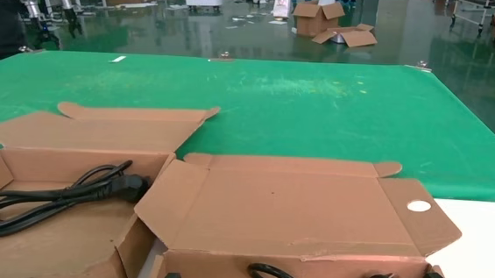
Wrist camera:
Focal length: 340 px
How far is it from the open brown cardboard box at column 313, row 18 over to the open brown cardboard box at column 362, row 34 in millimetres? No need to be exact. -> It comes to 581mm.
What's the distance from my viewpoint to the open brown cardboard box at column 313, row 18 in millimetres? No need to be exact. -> I'd estimate 3793mm.
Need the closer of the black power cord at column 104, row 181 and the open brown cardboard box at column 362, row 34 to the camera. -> The black power cord sits closer.
